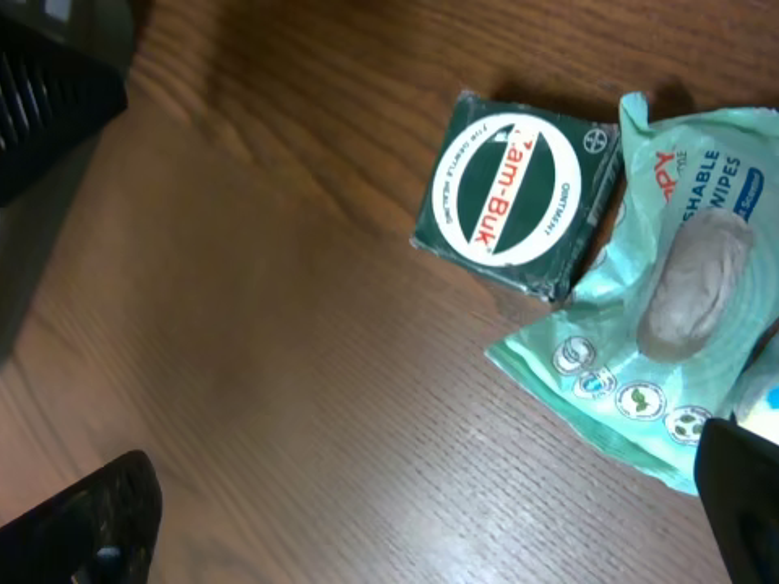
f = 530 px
Q: What side-to-side motion aligns the claw with the mint-green flushable wipes pack at pixel (757, 179)?
a) 9.6 centimeters left
b) 9.6 centimeters right
A: b)
Q: The gripper needs to line up with the dark green ointment box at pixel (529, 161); what side-to-side move does that take?
a) 4.2 centimeters right
b) 4.2 centimeters left
A: a)
Q: How far forward, along the gripper's axis, is the mint-green flushable wipes pack at pixel (757, 179) from the tips of the jaws?
a) 7.5 centimeters
b) 3.7 centimeters
c) 1.9 centimeters
d) 15.0 centimeters
A: a)
Q: Tell me whether the dark green ointment box is above or below the gripper axis in the wrist view, and how far.
a) 3.5 centimeters down
b) 3.5 centimeters up
A: b)
